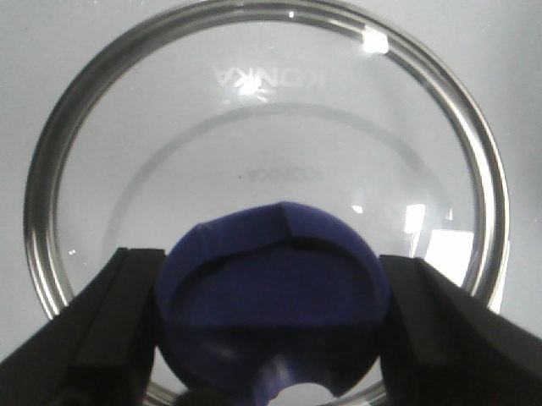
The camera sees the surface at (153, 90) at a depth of 19.0 centimeters.
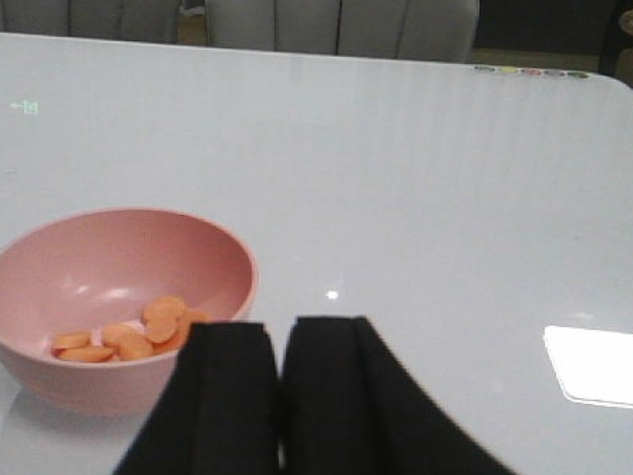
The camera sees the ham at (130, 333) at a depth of 37.5 centimeters.
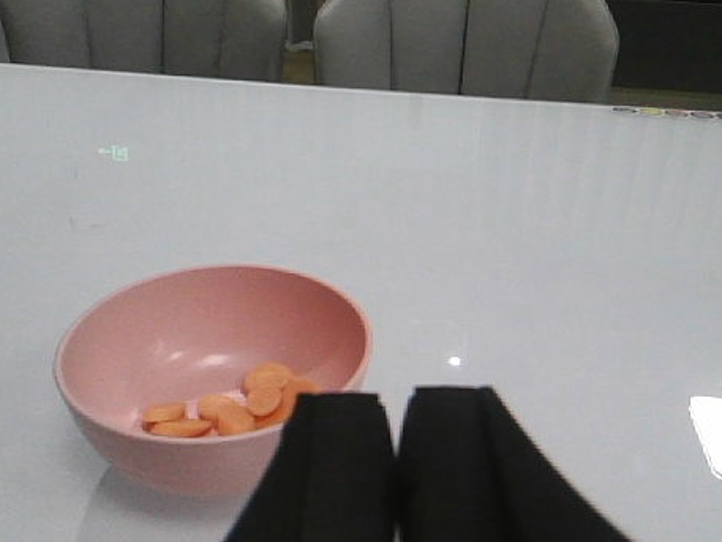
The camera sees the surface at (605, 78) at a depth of 118.6 centimeters.
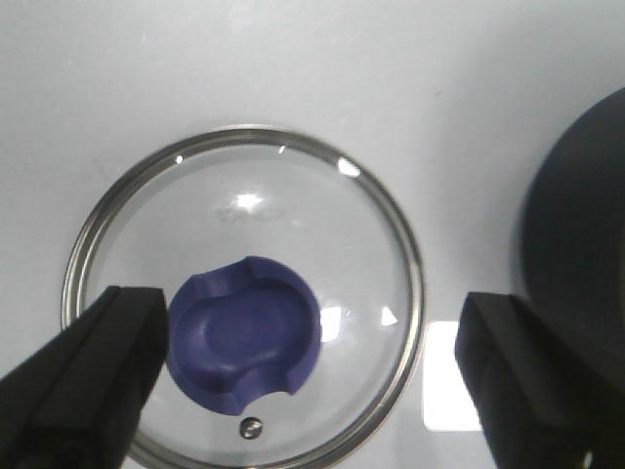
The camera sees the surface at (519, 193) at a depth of 24.6 centimeters.
